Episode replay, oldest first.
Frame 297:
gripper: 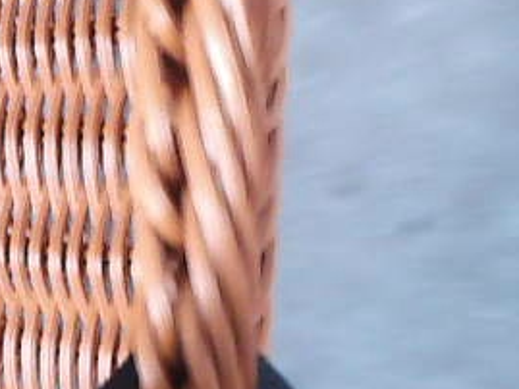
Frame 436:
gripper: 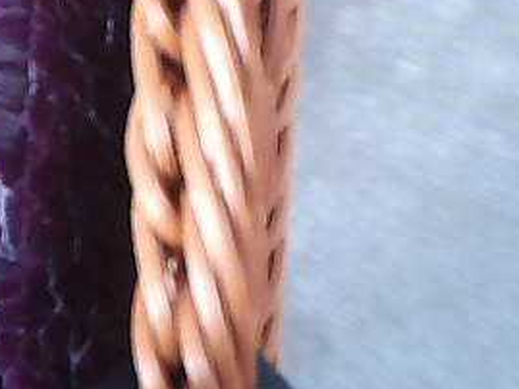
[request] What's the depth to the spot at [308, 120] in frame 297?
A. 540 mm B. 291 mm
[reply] B
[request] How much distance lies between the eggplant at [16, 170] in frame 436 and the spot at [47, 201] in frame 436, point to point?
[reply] 7 mm
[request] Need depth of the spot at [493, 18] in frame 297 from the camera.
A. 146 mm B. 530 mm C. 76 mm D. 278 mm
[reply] D
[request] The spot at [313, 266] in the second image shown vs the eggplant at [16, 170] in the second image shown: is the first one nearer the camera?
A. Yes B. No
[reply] B
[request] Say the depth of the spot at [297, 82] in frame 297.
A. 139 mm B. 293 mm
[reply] B
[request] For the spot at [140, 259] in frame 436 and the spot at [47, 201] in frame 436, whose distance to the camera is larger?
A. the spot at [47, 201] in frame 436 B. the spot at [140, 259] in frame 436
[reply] A
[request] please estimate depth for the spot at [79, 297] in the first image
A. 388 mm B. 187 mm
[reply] B
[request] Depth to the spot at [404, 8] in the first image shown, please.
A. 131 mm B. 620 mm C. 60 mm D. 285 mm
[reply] D
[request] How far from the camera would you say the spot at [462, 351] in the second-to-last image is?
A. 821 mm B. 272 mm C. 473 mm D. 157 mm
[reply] B
